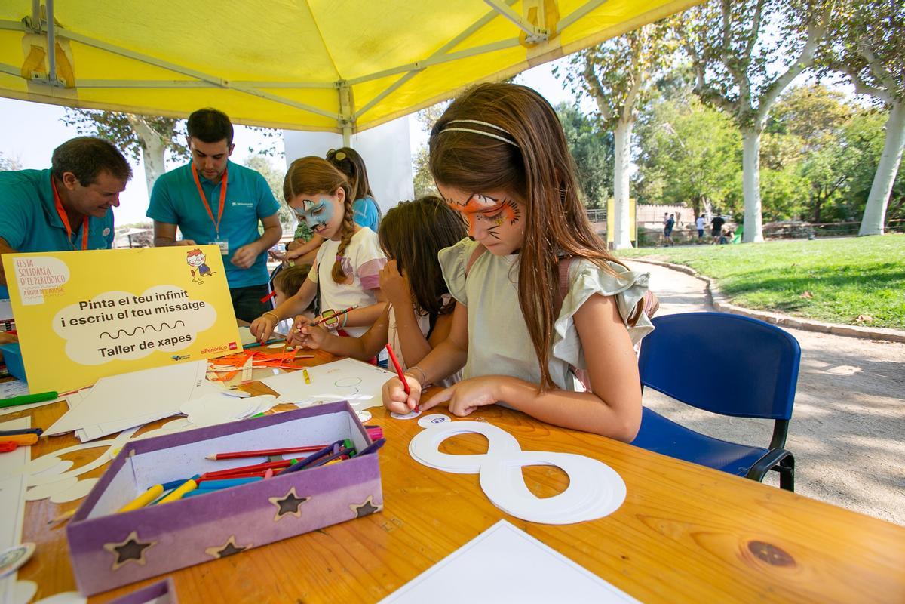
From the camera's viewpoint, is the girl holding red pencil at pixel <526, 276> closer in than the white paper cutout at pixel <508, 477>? no
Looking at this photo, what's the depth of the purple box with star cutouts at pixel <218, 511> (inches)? approximately 18.6 in
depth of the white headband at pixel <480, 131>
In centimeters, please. approximately 78.9 cm
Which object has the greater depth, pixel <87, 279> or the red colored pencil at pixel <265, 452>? pixel <87, 279>
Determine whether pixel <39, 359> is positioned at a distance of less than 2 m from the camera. yes
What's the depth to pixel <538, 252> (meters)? approximately 0.789 m
